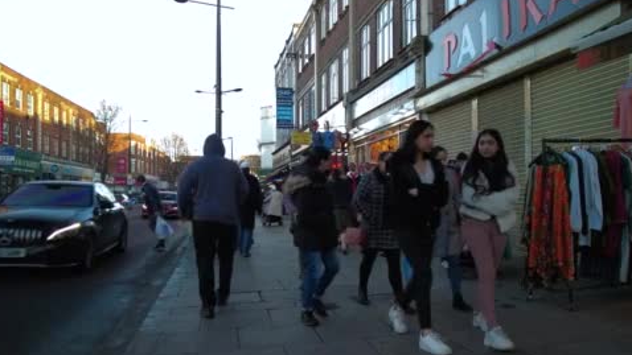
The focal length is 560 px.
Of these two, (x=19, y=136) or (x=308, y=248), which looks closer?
(x=308, y=248)

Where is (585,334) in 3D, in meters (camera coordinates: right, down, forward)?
(2.17, 1.27, 4.47)

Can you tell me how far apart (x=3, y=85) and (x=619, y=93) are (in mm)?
43627

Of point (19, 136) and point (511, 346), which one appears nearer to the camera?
point (511, 346)

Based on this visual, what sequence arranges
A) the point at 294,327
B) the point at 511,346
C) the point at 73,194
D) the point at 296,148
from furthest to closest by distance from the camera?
the point at 296,148 → the point at 73,194 → the point at 294,327 → the point at 511,346

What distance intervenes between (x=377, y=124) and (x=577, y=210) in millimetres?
12837

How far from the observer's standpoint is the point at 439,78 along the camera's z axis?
12.9 m

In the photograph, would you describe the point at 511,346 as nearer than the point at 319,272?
Yes

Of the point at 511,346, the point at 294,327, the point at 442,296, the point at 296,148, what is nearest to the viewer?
the point at 511,346

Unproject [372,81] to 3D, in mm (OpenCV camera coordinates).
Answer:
(1853, -3174, 18515)

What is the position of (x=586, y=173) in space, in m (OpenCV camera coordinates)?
(2.47, -0.04, 5.09)

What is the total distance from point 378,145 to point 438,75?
17.5 feet

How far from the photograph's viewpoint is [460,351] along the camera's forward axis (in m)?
4.13

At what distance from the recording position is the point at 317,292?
536 centimetres

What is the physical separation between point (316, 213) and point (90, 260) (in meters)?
5.08

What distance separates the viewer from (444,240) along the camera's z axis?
18.6 ft

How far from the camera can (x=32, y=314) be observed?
5897 mm

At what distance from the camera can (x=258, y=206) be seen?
408 inches

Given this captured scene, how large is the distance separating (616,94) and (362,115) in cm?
1292

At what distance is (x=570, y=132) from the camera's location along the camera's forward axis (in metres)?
8.22

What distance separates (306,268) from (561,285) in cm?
327

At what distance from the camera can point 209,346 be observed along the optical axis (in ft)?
14.5

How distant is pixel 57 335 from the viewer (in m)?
5.12
